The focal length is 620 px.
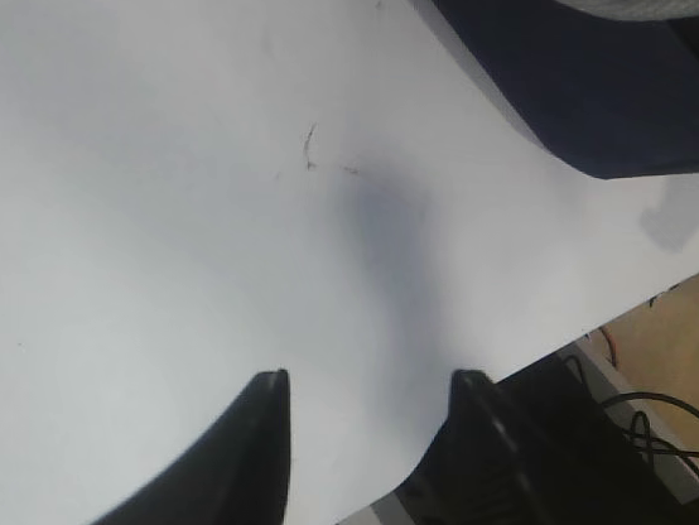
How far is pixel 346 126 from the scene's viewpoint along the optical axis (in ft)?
0.968

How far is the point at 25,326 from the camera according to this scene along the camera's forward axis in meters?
0.287

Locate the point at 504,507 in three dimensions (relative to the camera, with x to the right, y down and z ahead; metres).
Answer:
(0.021, 0.033, 0.085)

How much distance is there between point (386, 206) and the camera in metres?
0.307

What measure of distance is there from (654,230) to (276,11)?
0.757ft

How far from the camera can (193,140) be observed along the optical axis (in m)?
0.284

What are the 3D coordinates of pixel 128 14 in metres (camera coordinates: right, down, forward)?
(-0.096, -0.108, 0.271)

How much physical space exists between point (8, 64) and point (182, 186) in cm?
8.7

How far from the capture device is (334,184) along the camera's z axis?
29.9 cm

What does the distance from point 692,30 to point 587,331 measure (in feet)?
0.673

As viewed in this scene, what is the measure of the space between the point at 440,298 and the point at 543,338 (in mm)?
65

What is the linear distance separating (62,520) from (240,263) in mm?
150

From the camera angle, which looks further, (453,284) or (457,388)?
(453,284)

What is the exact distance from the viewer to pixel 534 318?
1.104 feet

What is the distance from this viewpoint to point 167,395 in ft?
0.998

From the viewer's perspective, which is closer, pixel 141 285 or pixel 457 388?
pixel 457 388

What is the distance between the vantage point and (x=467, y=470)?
0.105m

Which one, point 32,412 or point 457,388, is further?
point 32,412

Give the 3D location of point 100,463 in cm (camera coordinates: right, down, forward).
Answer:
(-11.9, 9.6, 30.4)

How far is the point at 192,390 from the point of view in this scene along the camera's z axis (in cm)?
30.6

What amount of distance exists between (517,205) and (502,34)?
0.096 metres
